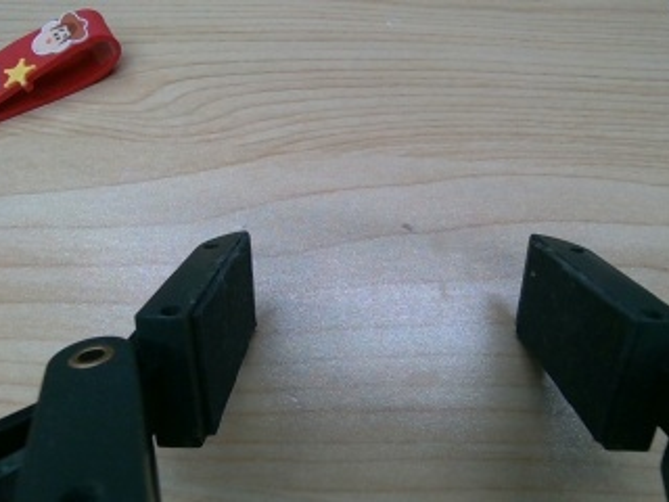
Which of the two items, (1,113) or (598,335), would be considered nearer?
(598,335)

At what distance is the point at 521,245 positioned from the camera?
118 mm

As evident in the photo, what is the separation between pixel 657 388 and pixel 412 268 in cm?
5.9

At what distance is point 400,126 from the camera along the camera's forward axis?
137 mm

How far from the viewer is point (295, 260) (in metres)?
0.116

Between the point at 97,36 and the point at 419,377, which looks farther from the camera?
the point at 97,36

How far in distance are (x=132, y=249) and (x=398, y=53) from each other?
10.5 cm

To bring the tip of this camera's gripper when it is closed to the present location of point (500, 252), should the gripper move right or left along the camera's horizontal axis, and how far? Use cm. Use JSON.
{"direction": "right", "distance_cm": 3.0}

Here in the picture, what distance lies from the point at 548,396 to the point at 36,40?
17.3 centimetres

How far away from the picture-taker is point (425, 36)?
0.157 meters

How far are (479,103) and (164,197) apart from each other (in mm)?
99

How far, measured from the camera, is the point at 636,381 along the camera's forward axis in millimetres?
64

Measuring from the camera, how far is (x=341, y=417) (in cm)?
9.8

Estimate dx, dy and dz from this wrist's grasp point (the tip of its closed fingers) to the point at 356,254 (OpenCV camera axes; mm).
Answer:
(-7, -6, 5)

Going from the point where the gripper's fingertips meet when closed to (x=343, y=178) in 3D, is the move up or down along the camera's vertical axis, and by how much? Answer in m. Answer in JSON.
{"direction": "up", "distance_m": 0.027}

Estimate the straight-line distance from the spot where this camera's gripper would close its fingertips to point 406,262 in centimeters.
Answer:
0.8

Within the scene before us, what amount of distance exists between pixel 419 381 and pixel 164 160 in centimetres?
9.3

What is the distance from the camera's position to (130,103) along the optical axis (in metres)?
0.143

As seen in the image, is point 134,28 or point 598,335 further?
point 134,28

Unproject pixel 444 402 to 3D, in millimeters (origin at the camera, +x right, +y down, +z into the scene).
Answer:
(24, 33, 99)

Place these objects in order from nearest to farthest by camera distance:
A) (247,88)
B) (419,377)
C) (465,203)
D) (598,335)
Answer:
(598,335), (419,377), (465,203), (247,88)

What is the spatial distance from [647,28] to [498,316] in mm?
131

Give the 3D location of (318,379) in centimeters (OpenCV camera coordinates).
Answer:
(-0.3, 2.9, 10.2)

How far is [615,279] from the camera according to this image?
73 mm

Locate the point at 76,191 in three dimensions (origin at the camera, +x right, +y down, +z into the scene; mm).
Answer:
(-71, -16, 128)

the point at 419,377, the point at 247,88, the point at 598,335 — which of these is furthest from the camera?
the point at 247,88

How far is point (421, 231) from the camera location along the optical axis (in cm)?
12.0
